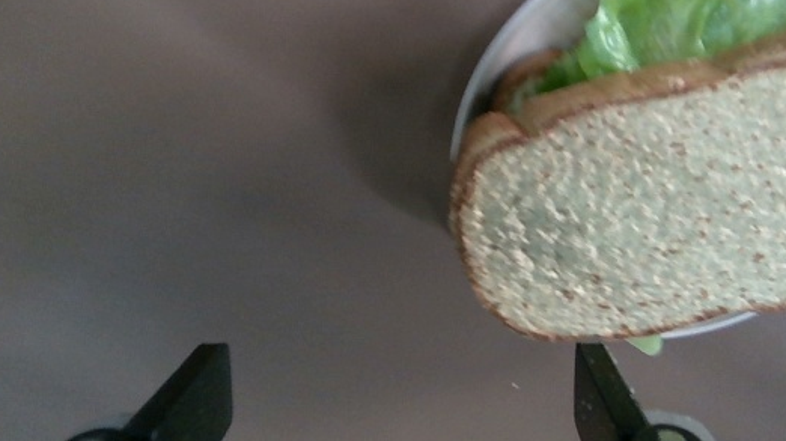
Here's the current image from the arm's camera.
Before grasping the bread slice, what lateral and vertical alignment move is needed (centimetres)? right by 8.4 cm, then up by 3.6 cm
What forward advance puts the fingertips level with the bread slice (centimetres)? about 4.1 cm
